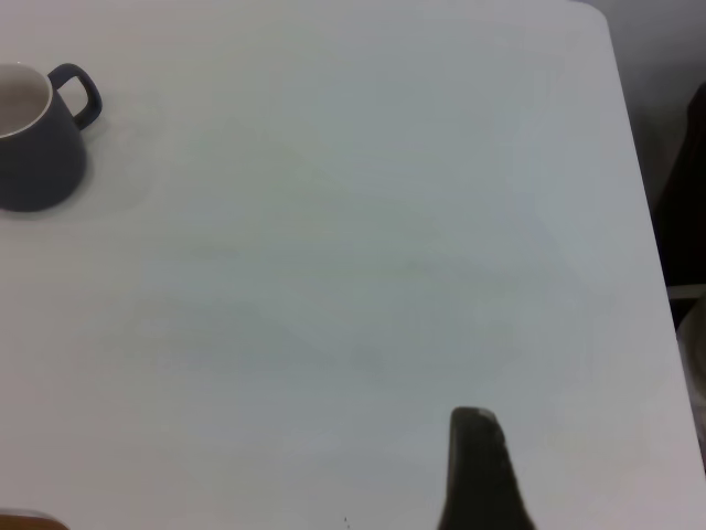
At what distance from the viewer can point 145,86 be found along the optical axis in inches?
24.03

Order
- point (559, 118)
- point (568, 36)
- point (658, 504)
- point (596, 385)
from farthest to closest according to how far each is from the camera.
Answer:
1. point (568, 36)
2. point (559, 118)
3. point (596, 385)
4. point (658, 504)

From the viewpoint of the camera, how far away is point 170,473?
1.455ft

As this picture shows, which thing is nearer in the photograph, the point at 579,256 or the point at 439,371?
the point at 439,371

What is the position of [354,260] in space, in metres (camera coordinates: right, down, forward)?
(0.006, -0.008, 0.530)

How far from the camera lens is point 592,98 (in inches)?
24.67

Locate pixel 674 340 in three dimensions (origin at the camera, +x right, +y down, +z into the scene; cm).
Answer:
(24.5, 5.2, 50.8)

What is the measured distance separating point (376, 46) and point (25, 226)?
0.354 m

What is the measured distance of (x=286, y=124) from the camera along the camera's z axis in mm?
596

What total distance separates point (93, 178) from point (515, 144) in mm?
362

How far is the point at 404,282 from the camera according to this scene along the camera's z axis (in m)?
0.521

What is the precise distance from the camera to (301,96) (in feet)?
2.013

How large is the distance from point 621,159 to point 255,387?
37.3 cm

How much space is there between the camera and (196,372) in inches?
18.83

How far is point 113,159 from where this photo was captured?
1.866 ft

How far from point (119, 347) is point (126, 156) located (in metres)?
0.176

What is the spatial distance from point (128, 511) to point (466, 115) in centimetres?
42.4

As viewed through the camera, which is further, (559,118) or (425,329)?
(559,118)

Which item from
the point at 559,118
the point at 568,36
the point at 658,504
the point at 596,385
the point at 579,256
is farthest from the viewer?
the point at 568,36

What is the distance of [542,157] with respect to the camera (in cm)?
58.9

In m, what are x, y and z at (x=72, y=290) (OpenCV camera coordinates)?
(-0.206, 0.015, 0.507)

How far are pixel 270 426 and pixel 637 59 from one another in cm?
65.1
